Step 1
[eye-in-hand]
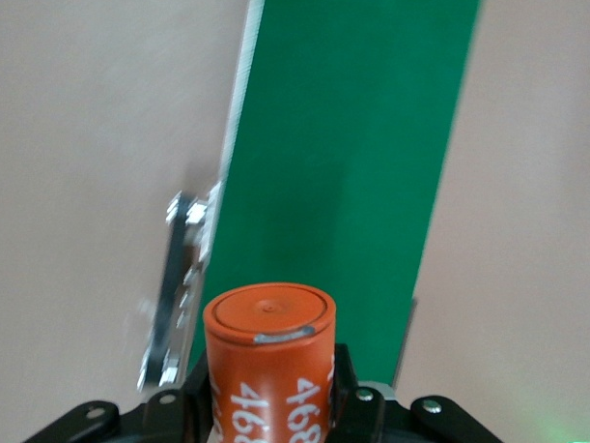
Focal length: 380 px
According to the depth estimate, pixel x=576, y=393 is 430 millimeters from the camera.
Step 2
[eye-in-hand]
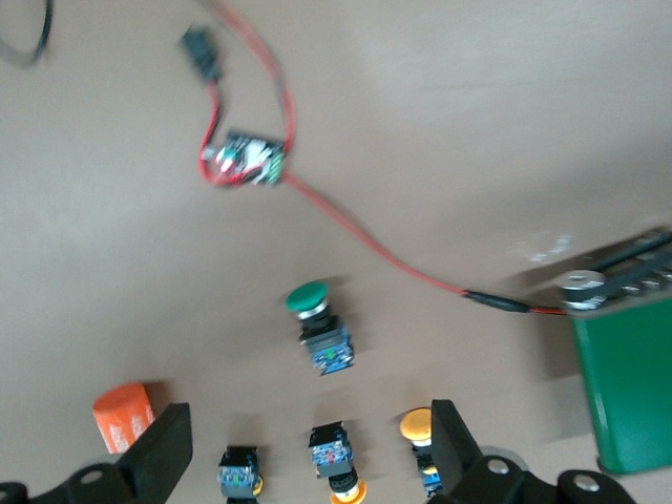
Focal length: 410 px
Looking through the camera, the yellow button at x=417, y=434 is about 374 millimeters away.
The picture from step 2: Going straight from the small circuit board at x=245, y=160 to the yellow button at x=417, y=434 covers 287 millimeters.
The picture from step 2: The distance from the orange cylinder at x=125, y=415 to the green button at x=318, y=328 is 200 millimeters.
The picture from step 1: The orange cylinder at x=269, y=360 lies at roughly 112 millimeters from the camera.
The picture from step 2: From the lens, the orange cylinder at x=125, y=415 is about 375 millimeters away.
